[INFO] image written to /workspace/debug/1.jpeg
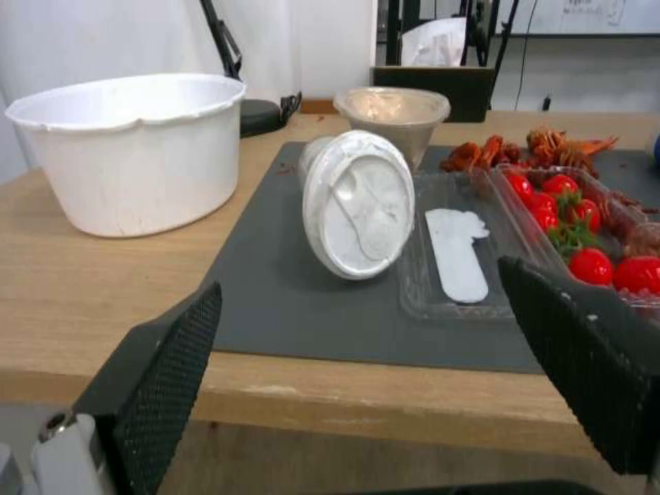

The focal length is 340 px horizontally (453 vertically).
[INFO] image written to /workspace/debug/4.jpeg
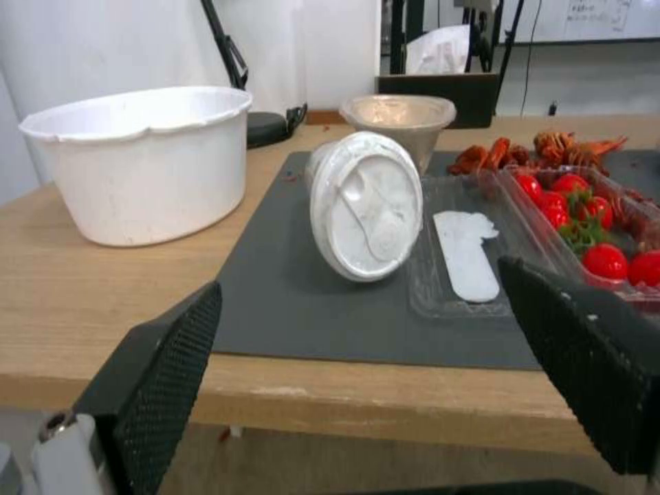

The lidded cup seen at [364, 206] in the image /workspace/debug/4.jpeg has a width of 0.085 m.
